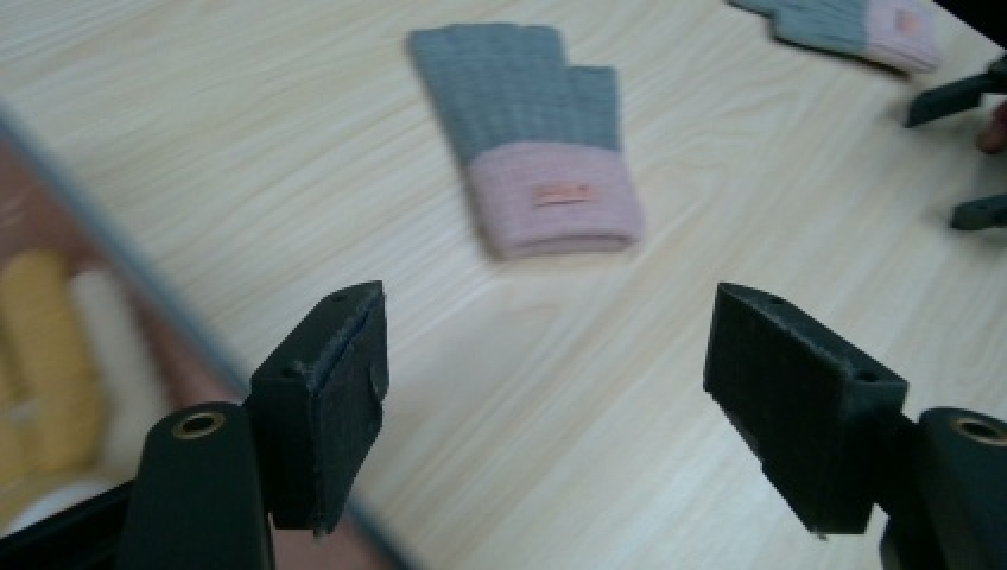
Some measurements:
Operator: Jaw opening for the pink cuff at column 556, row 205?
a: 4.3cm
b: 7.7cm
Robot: b
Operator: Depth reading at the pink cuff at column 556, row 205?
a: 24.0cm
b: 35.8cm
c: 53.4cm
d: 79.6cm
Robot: a
